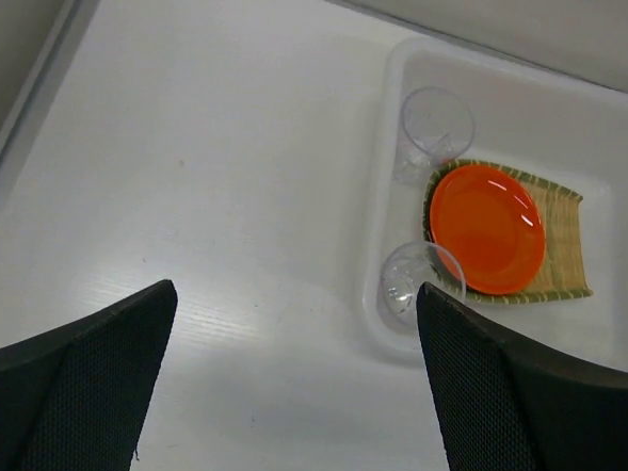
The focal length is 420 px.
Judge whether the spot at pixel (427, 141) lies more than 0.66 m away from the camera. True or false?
false
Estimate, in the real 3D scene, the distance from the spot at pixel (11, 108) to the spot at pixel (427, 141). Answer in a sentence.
The direct distance between the spot at pixel (11, 108) and the spot at pixel (427, 141) works out to 0.457 m.
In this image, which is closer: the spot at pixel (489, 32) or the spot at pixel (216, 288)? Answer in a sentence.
Measured from the camera, the closer of the spot at pixel (489, 32) and the spot at pixel (216, 288) is the spot at pixel (216, 288).
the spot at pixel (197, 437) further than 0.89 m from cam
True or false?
false
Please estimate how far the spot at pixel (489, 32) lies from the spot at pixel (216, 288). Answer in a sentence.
The spot at pixel (216, 288) lies at a distance from the spot at pixel (489, 32) of about 0.490 m.
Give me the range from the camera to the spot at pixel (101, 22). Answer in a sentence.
The spot at pixel (101, 22) lies at roughly 0.489 m from the camera.
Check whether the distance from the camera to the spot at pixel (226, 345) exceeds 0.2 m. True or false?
true
